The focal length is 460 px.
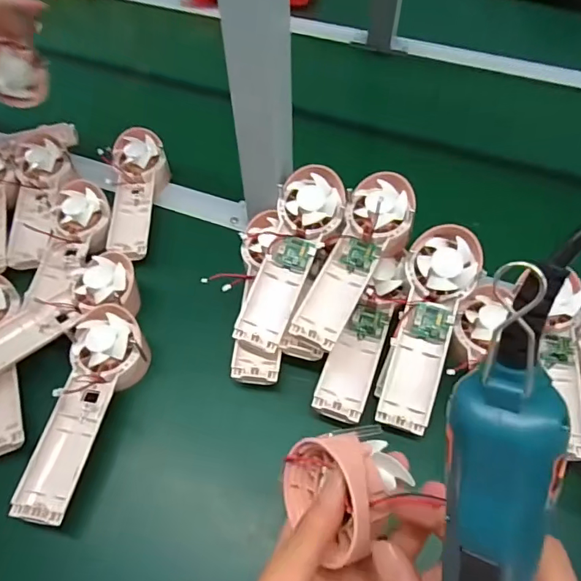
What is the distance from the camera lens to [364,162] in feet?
3.039

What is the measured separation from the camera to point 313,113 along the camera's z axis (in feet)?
2.788

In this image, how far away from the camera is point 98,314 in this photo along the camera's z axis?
1.397ft

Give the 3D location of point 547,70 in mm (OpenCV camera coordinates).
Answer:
(434, -371, 784)

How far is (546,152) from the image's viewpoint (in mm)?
857

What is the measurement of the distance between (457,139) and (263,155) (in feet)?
1.977

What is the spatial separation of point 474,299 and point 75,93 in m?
0.983

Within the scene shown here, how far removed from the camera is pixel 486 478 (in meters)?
0.144

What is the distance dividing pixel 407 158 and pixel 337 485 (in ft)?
2.650

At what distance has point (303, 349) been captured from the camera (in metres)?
0.415

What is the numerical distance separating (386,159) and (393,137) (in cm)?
4.2

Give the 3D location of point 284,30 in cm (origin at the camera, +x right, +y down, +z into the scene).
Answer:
(-0.5, -20.4, 36.5)

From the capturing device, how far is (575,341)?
416mm

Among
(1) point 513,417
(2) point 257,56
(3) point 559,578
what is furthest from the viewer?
(2) point 257,56

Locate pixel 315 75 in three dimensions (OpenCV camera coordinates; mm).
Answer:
(44, -373, 804)

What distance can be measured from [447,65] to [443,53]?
2.8 cm

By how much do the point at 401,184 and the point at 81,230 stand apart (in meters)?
0.335

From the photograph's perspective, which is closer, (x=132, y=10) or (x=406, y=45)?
(x=406, y=45)

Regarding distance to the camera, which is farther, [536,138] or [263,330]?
[536,138]

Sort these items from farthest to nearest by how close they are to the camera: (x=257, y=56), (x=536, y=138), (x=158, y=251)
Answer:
1. (x=536, y=138)
2. (x=158, y=251)
3. (x=257, y=56)

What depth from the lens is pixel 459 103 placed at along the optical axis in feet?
2.777

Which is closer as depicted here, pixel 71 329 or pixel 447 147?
pixel 71 329

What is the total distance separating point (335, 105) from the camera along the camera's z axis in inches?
33.45
